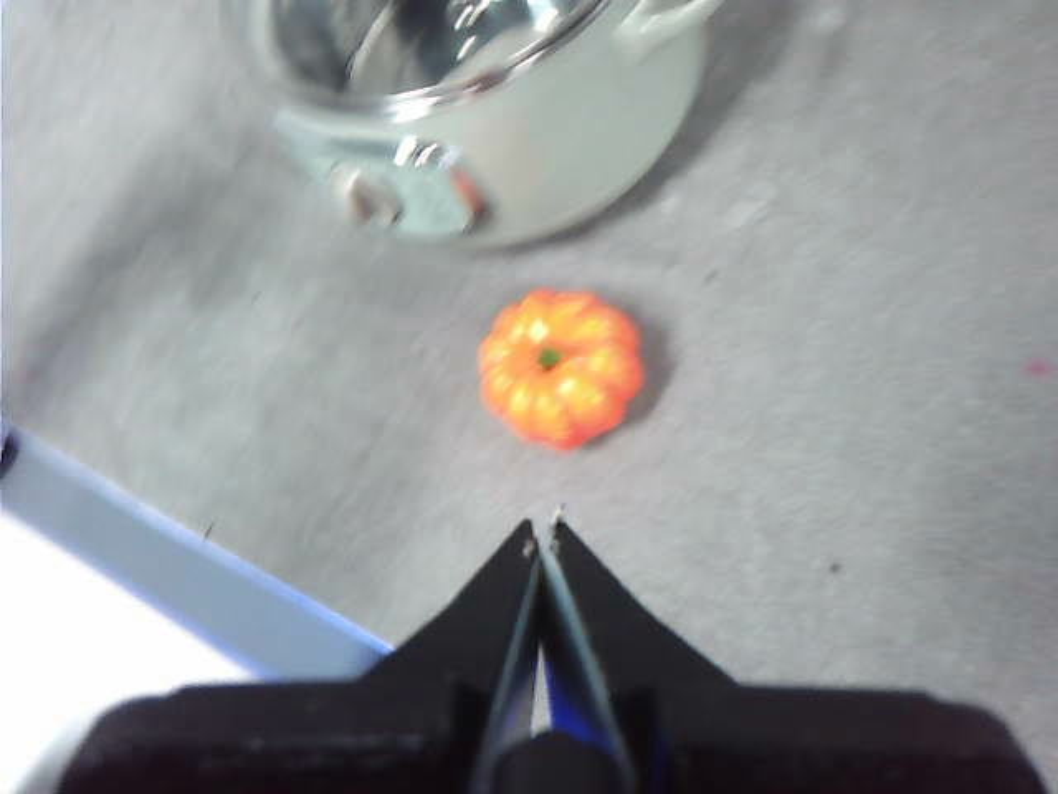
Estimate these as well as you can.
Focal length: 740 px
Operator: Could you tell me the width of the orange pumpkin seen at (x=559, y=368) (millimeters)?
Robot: 80 mm, roughly.
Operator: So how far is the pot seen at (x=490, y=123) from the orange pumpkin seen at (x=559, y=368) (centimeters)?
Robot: Around 11.7 cm, point to point.
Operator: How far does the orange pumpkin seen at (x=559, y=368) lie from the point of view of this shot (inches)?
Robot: The depth is 14.3 in.
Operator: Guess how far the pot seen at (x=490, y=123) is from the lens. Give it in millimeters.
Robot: The pot seen at (x=490, y=123) sits about 334 mm away.
